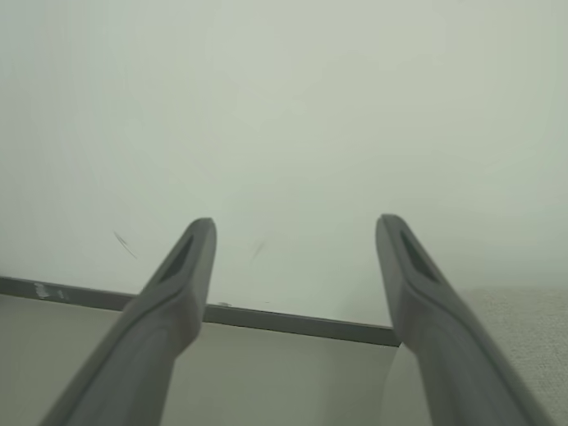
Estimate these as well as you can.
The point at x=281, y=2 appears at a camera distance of 20.5 inches.
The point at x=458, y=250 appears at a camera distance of 26.3 inches.
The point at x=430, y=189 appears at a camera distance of 24.5 inches.
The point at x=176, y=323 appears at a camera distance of 3.2 inches.
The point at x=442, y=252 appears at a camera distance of 26.5 inches.
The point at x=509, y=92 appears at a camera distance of 21.1 inches.
